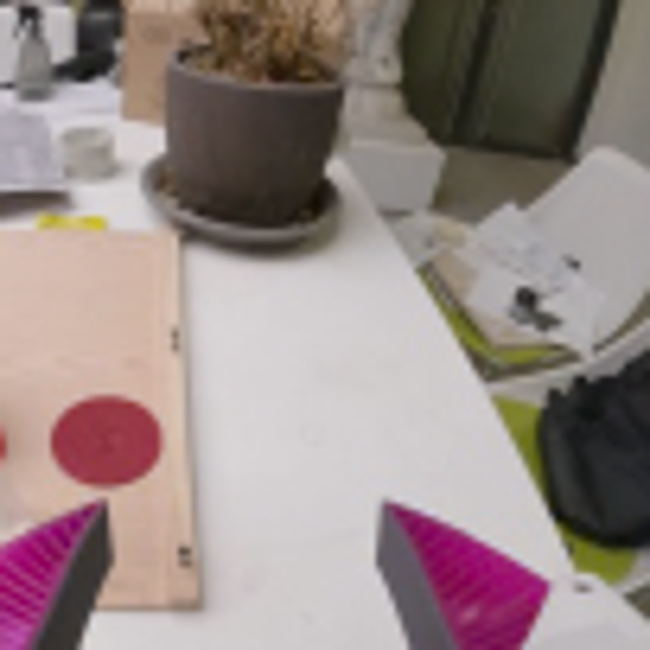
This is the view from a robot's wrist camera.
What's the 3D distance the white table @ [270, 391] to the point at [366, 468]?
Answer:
roughly 11.1 cm
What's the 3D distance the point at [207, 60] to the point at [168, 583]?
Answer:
roughly 58.8 cm
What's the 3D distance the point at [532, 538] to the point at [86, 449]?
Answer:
roughly 37.2 cm
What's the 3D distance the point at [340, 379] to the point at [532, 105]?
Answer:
roughly 346.7 cm
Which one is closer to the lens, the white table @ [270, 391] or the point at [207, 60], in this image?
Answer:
the white table @ [270, 391]
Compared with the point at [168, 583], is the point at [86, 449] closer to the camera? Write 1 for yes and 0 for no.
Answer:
0
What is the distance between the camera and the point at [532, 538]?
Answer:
roughly 42.5 cm
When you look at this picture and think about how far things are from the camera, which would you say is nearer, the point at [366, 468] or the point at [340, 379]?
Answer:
the point at [366, 468]
